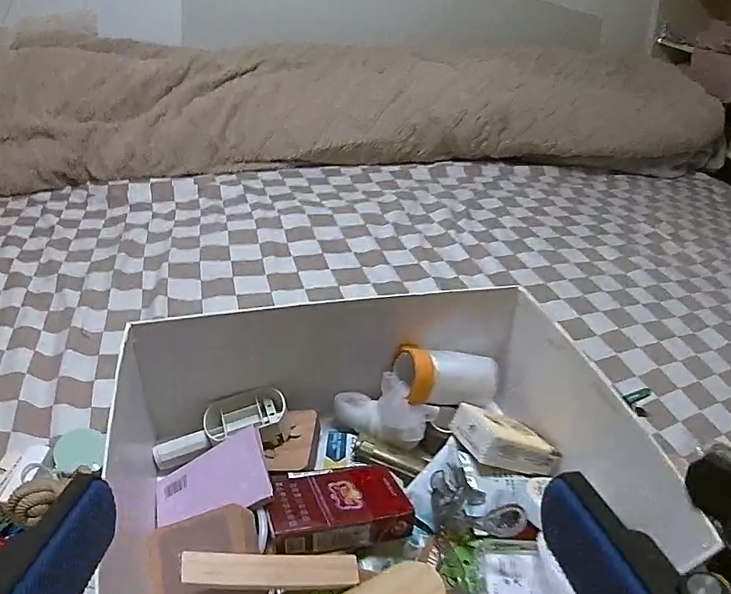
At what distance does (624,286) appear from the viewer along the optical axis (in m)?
0.67

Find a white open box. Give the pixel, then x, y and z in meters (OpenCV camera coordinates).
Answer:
(329, 314), at (-0.026, 0.012, 0.369)

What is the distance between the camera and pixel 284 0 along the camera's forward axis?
1.05m

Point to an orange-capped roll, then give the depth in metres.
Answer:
[446, 375], 0.385 metres

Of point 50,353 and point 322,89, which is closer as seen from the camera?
point 50,353

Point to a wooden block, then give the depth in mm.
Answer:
(269, 569), 238 mm

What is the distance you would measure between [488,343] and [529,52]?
101.4cm

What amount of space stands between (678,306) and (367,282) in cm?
44.4

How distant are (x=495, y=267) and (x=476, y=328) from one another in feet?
0.94

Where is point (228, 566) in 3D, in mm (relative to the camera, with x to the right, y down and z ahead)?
(-70, 139, 233)

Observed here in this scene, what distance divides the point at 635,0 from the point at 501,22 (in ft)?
1.75

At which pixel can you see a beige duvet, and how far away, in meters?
(313, 111), 0.937 meters

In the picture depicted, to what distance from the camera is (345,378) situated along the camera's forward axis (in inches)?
15.71

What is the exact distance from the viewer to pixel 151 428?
367 mm

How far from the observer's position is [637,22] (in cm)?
130.2

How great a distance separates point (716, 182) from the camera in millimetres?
1150

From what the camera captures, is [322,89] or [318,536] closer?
[318,536]

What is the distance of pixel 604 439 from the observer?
31.3 cm

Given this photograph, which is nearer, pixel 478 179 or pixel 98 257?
pixel 98 257

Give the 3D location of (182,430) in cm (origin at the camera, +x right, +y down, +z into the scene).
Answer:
(-14.6, 10.6, 38.1)

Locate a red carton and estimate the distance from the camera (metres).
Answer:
[342,506], 0.295 metres

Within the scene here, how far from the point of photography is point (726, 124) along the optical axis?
3.874ft
